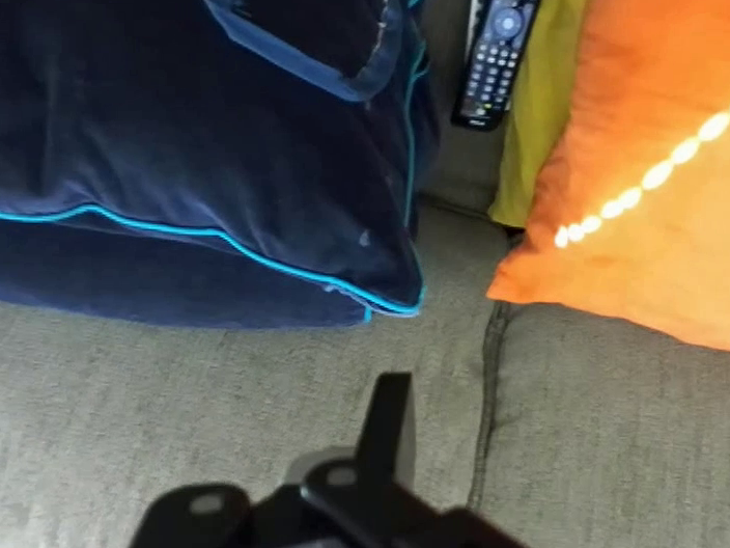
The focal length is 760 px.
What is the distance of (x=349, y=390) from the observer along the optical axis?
25.76 inches

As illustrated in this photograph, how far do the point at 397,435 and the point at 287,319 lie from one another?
0.479 metres

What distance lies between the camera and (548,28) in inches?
26.15

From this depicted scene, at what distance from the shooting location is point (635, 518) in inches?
23.58

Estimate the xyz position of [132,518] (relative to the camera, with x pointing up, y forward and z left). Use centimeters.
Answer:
(-18.7, 60.9, 17.5)

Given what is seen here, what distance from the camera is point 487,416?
2.272ft

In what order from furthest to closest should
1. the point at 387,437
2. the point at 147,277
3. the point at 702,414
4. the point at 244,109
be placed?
the point at 702,414, the point at 147,277, the point at 244,109, the point at 387,437

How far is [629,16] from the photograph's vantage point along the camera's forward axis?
0.513 m

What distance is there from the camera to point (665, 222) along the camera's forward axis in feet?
1.814

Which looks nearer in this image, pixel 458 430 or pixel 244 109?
pixel 244 109

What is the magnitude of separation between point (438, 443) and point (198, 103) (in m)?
0.358

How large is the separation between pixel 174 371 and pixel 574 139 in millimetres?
377

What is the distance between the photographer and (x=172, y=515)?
0.109 m

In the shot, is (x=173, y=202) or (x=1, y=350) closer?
(x=173, y=202)

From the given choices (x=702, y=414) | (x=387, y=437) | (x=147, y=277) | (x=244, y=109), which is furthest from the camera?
(x=702, y=414)

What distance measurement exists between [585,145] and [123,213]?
32.4 cm

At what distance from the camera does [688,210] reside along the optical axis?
54.1 cm

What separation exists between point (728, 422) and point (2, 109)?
0.600 metres

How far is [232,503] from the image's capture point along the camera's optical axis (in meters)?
0.111

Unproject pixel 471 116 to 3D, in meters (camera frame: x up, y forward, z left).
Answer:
(0.154, 0.745, -0.105)

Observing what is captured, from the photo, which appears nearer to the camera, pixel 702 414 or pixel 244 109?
pixel 244 109

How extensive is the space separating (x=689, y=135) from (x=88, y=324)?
501 millimetres

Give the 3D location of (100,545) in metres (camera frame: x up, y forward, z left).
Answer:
(-0.207, 0.610, 0.199)
